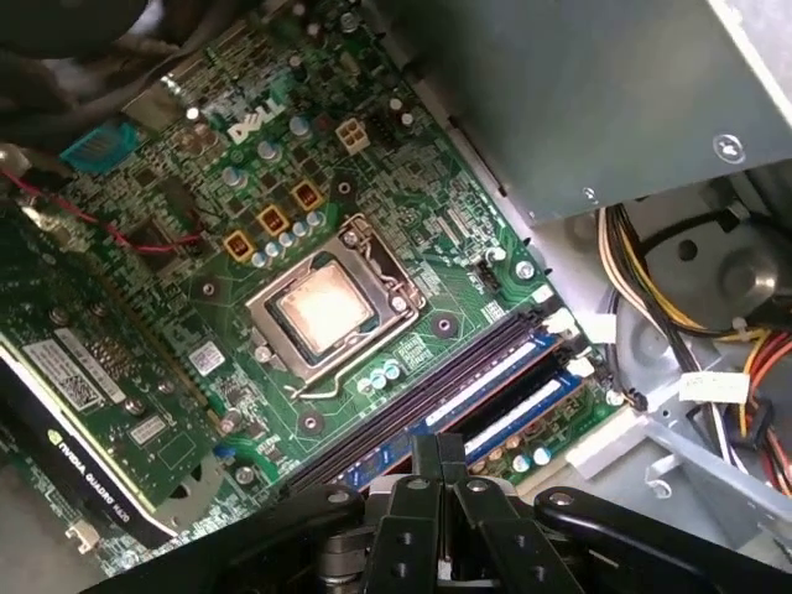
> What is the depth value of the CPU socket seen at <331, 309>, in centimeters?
Somewhere near 21.4 centimeters.
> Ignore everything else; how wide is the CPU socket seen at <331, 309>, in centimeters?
Just about 7.0 centimeters.
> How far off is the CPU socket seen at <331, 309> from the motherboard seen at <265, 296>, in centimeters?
Somewhere around 2.9 centimeters.
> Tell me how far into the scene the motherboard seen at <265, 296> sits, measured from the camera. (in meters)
Maybe 0.214 meters.
